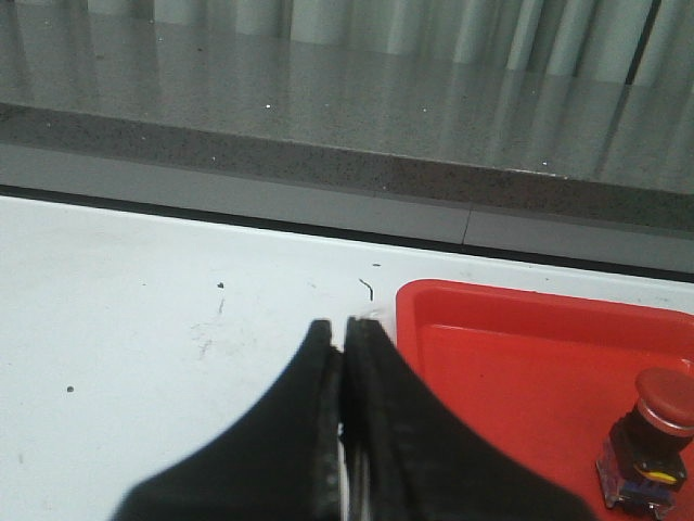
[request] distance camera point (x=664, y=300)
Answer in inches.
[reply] 20.2 inches.
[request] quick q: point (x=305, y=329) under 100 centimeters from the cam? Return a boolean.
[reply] True
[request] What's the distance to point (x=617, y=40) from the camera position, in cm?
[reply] 105.5 centimeters.
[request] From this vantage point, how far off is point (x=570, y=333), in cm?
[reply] 42.4 centimeters.
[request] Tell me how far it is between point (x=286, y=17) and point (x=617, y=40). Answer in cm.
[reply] 66.1 centimeters.
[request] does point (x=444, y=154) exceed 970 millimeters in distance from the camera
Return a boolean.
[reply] False
